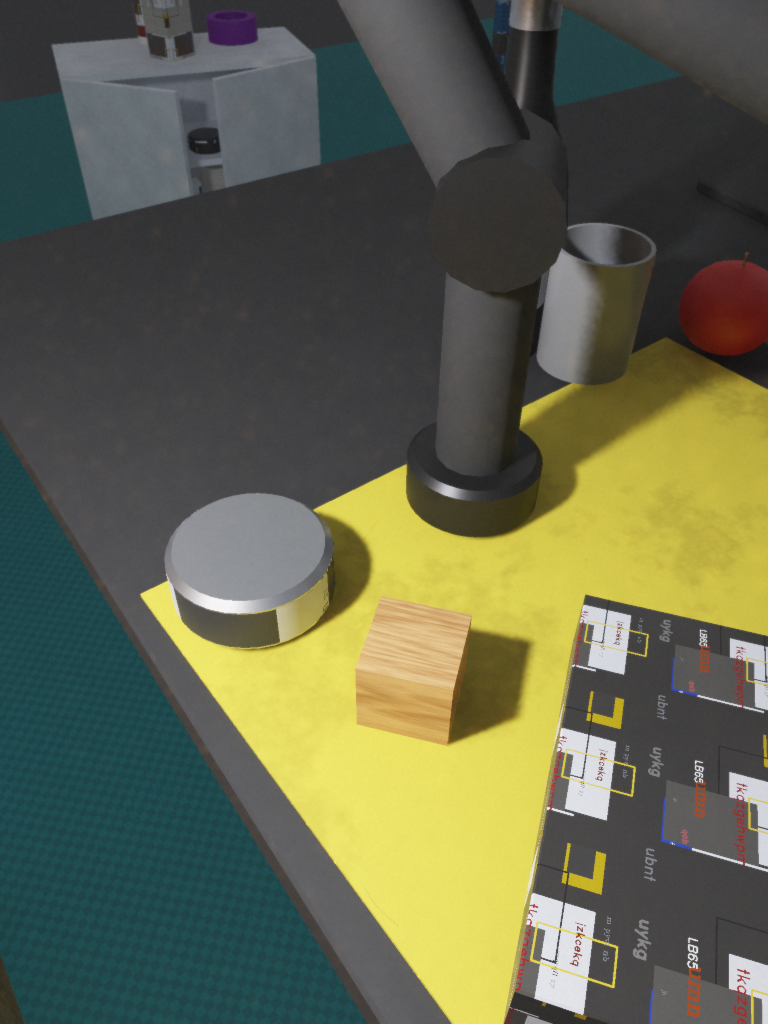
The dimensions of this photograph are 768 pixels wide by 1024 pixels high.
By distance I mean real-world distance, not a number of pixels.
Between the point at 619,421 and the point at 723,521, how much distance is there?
0.11 m

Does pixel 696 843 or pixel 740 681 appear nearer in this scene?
pixel 696 843

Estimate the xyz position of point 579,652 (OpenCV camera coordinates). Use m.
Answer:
(0.086, 0.062, 0.360)

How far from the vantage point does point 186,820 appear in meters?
1.33

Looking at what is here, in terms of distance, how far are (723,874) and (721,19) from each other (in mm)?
305

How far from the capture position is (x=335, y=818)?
34.5 centimetres

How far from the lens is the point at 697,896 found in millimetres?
283

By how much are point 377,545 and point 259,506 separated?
2.83 inches

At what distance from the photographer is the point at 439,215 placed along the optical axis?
350 mm

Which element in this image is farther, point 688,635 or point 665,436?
point 665,436

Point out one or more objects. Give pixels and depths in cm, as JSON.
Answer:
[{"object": "block", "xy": [412, 670], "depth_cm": 34.9}]

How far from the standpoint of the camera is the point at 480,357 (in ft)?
1.33

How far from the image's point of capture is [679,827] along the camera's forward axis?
0.989ft

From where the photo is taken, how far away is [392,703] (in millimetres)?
359

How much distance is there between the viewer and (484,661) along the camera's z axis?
40.5 cm

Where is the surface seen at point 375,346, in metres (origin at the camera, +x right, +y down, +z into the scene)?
(-0.006, -0.126, 0.625)

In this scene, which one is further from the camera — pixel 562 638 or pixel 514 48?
pixel 514 48

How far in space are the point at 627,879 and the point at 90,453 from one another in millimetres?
399
